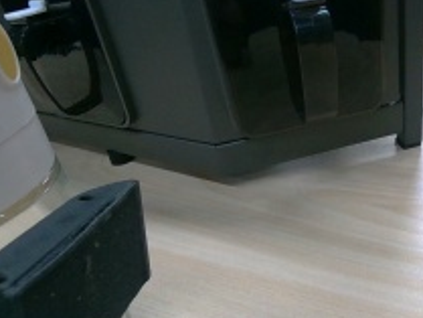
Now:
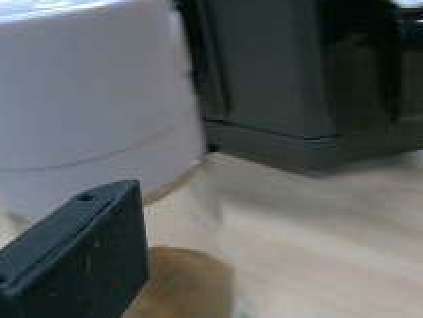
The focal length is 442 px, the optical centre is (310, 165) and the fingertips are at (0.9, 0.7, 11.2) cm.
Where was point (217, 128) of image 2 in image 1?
[128, 137]
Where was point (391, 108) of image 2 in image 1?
[299, 107]
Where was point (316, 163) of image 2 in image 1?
[230, 168]
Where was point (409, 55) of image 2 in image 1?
[305, 50]
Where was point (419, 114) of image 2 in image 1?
[327, 112]
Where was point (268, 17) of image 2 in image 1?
[159, 16]
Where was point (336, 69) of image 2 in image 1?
[239, 68]
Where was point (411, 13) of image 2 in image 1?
[305, 6]
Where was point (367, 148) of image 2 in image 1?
[283, 150]
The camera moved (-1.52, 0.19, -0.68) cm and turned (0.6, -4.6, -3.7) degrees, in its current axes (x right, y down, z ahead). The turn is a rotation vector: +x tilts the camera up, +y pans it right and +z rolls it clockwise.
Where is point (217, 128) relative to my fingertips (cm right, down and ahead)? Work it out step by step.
In image 1: (128, 137)
Lens distortion: small
Corrected for the turn = (128, 137) rotated by (-0.6, 4.6, 3.7) degrees = (170, 132)
Disparity in x = 170 - 217 = -47 px
Pixels from centre = 170 - 310 = -140 px
Depth = (focal length * move right - pixels from centre * move ahead) / disparity = (442 * (-1.52) - (-140) * (-0.68)) / (-47) = (-671.84 - 95.2) / (-47) = -767.04 / (-47) = 16.3 cm
Right of the camera = (x - centre x) * depth / focal length = (217 - 310) * 16.3 / 442 = -3.4 cm
Down from the camera = (y - centre y) * depth / focal length = (128 - 165) * 16.3 / 442 = -1.4 cm
From the fingertips = (right, down, depth) - fingertips = (-3.4, -1.4, 16.3) - (0.9, 0.7, 11.2) = (-4.3, -2.1, 5.1) cm
Between the fingers? no
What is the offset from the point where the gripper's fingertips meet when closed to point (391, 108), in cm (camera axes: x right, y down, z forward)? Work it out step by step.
In image 1: (299, 107)
Lens distortion: small
Corrected for the turn = (299, 107) rotated by (-0.6, 4.6, 3.7) degrees = (338, 112)
Disparity in x = 338 - 391 = -53 px
Pixels from centre = 338 - 310 = 28 px
Depth = (focal length * move right - pixels from centre * move ahead) / disparity = (442 * (-1.52) - 28 * (-0.68)) / (-53) = (-671.84 - (-19.04)) / (-53) = -652.8 / (-53) = 12.3 cm
Right of the camera = (x - centre x) * depth / focal length = (391 - 310) * 12.3 / 442 = 2.3 cm
Down from the camera = (y - centre y) * depth / focal length = (108 - 165) * 12.3 / 442 = -1.6 cm
From the fingertips = (right, down, depth) - fingertips = (2.3, -1.6, 12.3) - (0.9, 0.7, 11.2) = (1.4, -2.3, 1.1) cm
Between the fingers? no
